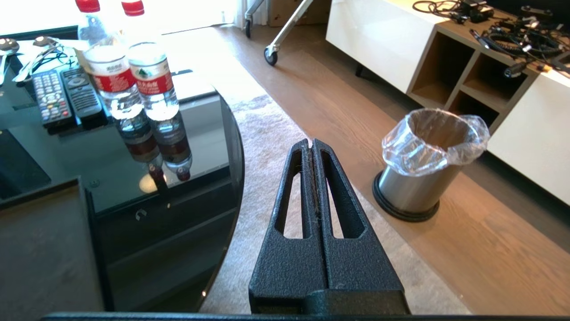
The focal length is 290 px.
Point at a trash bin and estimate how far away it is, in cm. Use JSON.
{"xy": [458, 135], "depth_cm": 87.1}
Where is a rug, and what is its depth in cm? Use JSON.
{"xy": [270, 130], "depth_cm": 124.1}
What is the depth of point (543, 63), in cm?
85.4
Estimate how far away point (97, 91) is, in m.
0.608
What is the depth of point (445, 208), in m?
1.016
